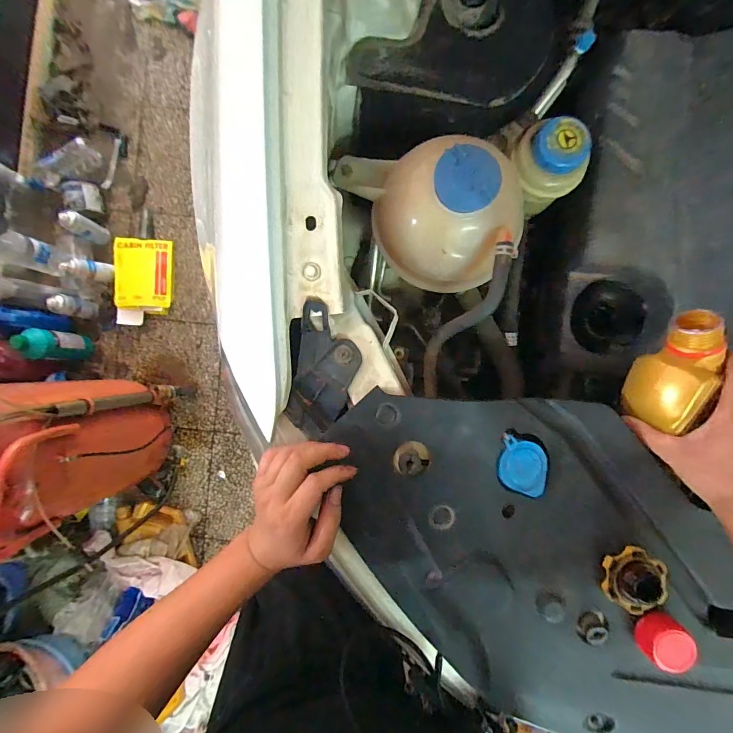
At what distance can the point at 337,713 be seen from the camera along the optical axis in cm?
42.1

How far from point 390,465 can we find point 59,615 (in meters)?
1.40

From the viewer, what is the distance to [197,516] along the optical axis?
133.0 cm

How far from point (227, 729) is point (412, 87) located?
2.404 ft

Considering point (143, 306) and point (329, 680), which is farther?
point (143, 306)

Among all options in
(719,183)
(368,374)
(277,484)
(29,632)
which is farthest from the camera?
(29,632)

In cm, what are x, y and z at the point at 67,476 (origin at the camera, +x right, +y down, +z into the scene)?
(-74.6, 27.4, 94.1)

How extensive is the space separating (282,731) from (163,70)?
1.90m

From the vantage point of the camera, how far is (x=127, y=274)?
133.2cm

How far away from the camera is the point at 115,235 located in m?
1.39

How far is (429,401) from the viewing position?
0.37 m

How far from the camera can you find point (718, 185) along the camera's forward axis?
43.2cm

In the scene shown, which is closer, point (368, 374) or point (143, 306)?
point (368, 374)

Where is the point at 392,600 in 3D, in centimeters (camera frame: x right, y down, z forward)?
(2.8, 25.1, 40.4)

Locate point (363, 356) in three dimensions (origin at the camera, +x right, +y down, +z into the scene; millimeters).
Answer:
(-3, -10, 379)

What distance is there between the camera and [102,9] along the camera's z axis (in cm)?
136.0

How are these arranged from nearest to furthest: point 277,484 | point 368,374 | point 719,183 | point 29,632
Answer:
point 277,484
point 368,374
point 719,183
point 29,632

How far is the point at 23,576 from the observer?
1190 millimetres

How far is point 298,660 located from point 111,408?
0.91m

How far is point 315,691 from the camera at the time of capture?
0.43 metres

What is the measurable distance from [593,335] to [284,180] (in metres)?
0.42

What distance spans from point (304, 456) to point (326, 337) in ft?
0.39

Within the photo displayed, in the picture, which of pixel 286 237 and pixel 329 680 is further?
pixel 329 680
